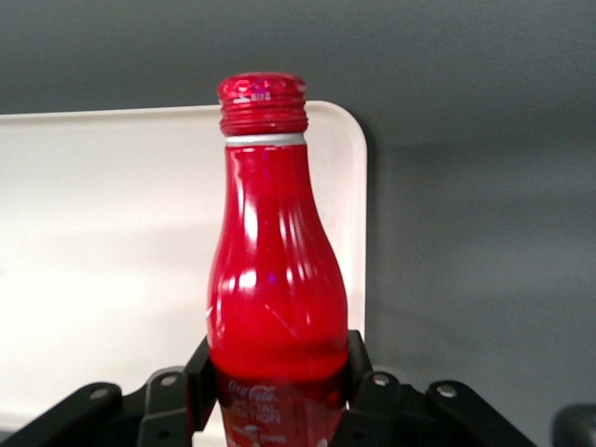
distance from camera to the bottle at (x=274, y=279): 110 mm
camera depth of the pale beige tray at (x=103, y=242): 277 mm
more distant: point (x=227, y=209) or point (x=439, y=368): point (x=439, y=368)
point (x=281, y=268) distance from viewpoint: 111 mm
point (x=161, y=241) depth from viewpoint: 270 mm
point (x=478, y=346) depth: 246 mm
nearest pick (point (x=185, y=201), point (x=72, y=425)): point (x=72, y=425)
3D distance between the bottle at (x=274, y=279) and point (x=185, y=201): 174 mm
